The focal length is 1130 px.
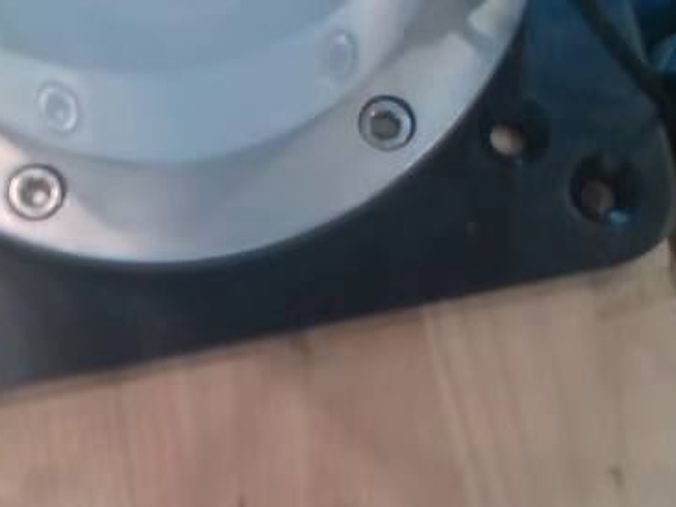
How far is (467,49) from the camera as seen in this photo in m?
0.17

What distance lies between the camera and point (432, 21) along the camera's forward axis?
5.00 inches

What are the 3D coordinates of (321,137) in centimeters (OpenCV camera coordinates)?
(-0.2, -1.5, 14.7)

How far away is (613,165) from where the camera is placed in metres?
0.19

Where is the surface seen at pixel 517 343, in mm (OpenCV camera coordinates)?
(29, 15, 186)

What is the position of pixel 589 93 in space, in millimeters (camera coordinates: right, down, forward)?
(41, -26, 190)

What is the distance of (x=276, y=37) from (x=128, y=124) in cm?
2.6

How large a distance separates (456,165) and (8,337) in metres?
0.07

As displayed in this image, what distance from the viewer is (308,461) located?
17.9 centimetres

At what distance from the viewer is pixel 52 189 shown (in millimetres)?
162

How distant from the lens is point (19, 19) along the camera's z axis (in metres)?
0.10

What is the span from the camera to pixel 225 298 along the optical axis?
0.552 feet

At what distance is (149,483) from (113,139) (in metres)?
0.07

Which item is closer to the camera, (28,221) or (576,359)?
(28,221)

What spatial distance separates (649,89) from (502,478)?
6.7 cm

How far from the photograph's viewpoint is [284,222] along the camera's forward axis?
0.16 metres

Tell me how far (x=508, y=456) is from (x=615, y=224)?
4.1 cm

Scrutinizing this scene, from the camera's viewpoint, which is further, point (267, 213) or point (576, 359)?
point (576, 359)

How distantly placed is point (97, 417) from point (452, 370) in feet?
0.19

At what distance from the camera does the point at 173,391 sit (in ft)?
0.59
